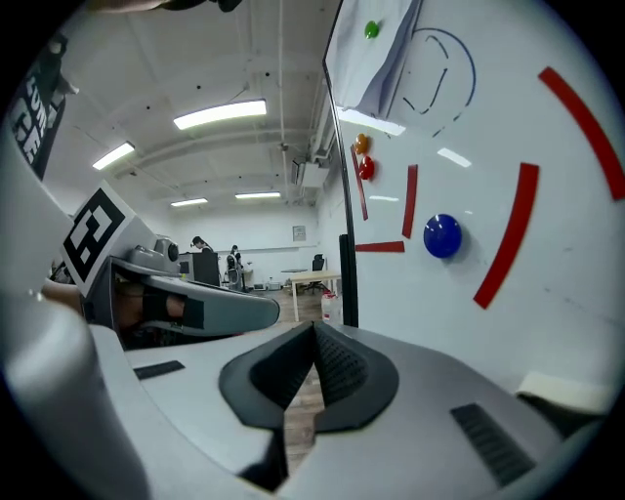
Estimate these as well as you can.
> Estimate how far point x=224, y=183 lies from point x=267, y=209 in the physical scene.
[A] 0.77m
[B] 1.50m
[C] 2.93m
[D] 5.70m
B
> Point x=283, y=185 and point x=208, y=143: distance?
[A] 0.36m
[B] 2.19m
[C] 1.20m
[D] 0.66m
B
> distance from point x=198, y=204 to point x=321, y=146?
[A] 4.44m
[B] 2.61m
A
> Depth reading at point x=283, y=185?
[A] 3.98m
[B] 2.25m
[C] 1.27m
A
